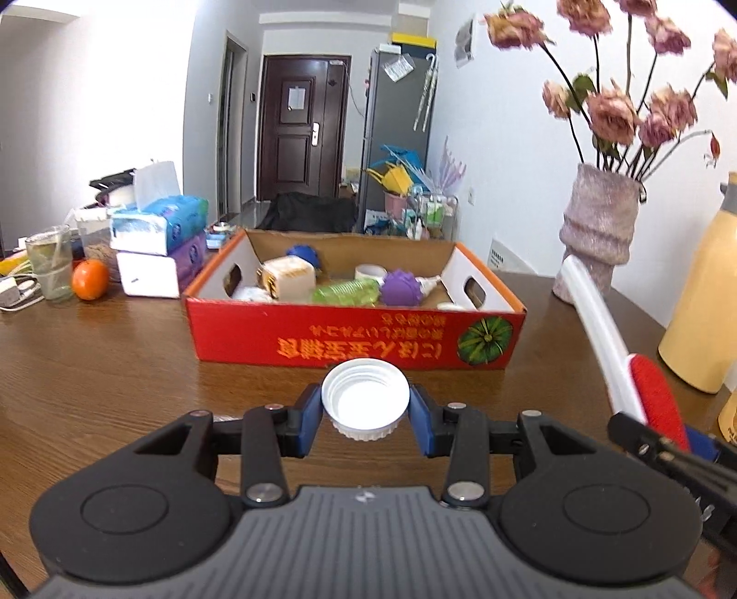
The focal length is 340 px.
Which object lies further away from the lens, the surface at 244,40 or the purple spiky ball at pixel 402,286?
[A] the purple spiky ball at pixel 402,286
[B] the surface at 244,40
B
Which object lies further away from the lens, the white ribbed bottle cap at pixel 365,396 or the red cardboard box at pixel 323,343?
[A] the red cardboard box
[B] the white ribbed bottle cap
A
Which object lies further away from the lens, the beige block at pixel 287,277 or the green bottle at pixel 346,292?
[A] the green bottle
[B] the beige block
A
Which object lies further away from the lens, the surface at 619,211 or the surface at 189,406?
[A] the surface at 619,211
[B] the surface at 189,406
A
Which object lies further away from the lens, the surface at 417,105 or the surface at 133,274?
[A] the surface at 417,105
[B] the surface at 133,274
A
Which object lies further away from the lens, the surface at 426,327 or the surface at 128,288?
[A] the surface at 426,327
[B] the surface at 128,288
B
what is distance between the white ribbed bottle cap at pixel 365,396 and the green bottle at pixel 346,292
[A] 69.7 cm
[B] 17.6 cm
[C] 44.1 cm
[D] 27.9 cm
D
